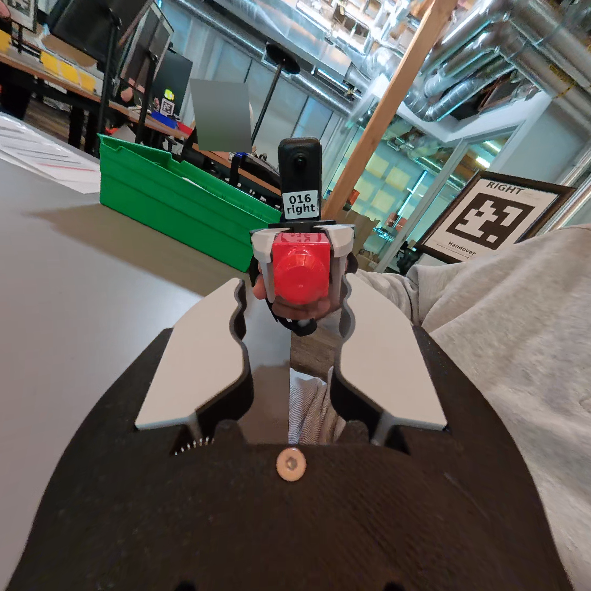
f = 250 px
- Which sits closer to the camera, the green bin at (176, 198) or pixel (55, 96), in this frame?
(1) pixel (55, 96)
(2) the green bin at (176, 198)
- (2) the green bin at (176, 198)
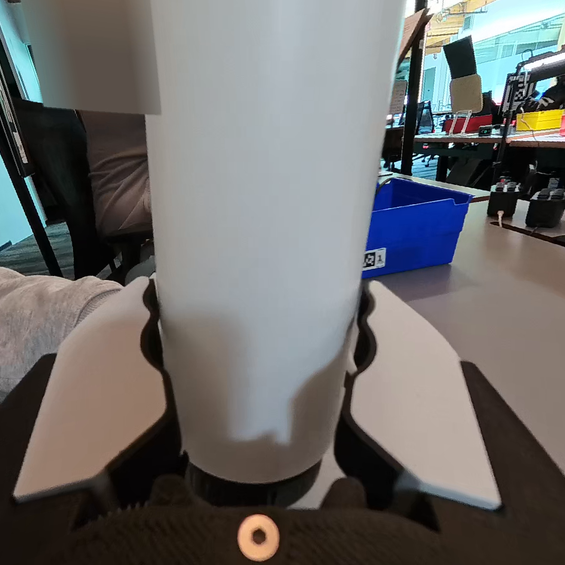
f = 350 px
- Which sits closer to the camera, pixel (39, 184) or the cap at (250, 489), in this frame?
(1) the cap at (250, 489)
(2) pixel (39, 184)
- (1) the cap at (250, 489)
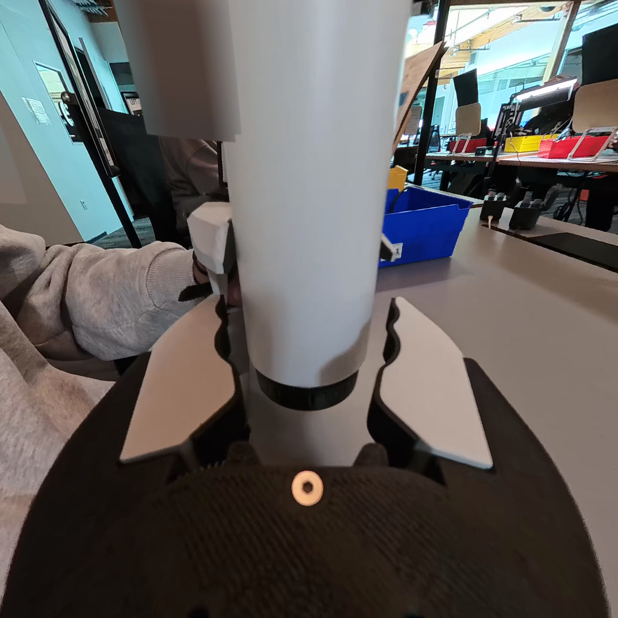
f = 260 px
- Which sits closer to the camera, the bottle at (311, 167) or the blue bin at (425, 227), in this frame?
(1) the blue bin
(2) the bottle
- (2) the bottle
